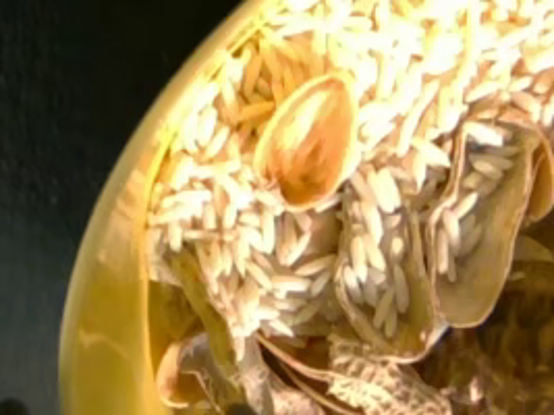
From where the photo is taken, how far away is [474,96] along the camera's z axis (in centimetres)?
10.9

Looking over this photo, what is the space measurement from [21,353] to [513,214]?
3.54 inches

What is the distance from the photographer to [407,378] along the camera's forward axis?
0.113 metres

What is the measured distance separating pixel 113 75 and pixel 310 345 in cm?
5.4

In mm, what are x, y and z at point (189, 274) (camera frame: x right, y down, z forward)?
(-14, 10, 105)

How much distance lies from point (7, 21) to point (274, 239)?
0.181ft

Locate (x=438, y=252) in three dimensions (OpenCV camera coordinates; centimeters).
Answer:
(2.4, 0.7, 11.1)

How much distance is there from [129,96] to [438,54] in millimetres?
48

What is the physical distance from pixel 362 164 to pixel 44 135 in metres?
0.052

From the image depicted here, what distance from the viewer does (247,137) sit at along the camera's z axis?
101 mm

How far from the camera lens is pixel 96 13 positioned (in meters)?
0.105

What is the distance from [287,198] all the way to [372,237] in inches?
0.56

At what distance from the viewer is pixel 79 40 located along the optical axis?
0.106 meters

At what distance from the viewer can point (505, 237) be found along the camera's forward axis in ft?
0.363

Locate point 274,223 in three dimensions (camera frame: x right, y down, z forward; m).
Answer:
(-0.001, 0.002, 0.106)

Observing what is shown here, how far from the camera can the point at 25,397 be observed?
0.130 m

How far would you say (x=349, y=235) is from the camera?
108mm

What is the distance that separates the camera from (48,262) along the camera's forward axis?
12.0 centimetres
